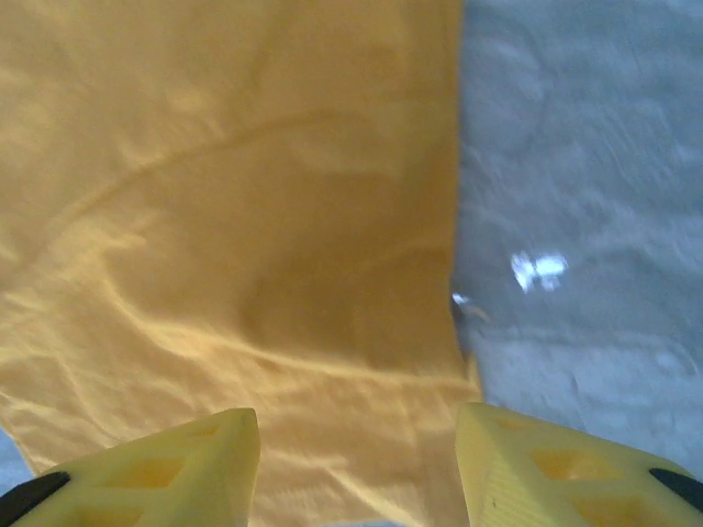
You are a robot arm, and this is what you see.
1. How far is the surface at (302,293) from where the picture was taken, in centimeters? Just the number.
12.5
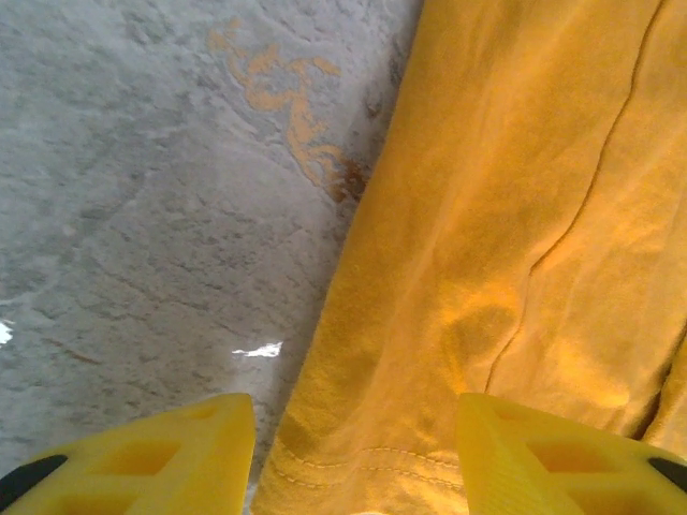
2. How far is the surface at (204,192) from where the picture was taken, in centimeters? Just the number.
8.6
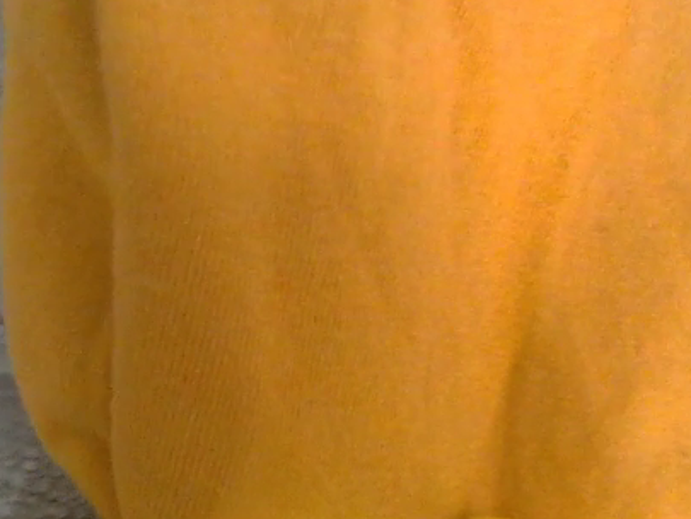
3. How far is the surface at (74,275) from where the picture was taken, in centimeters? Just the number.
7.3
